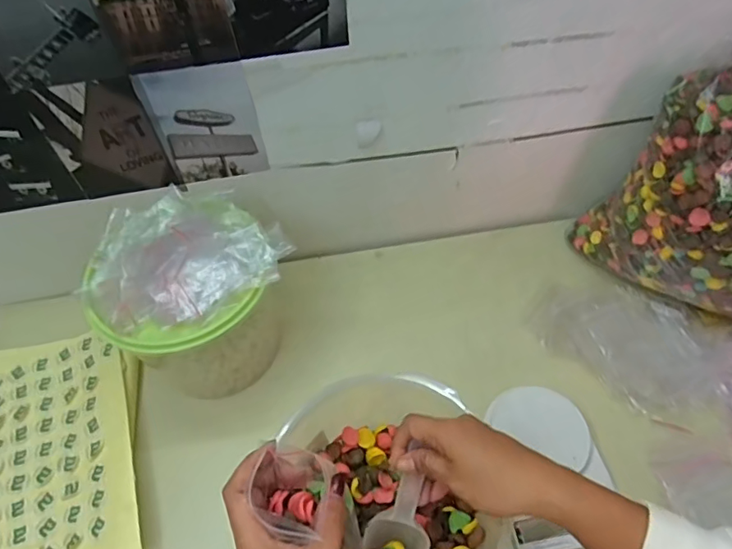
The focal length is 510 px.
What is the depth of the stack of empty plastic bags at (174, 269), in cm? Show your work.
Endpoints: (83, 298), (279, 225)
Real size ~ 23.5 cm
Size in pixels = sqrt((279 - 83)**2 + (298 - 225)**2) = 209 px
Depth = focal length * real size / size in pixels = 510 * 23.5 / 209 = 57.3 cm
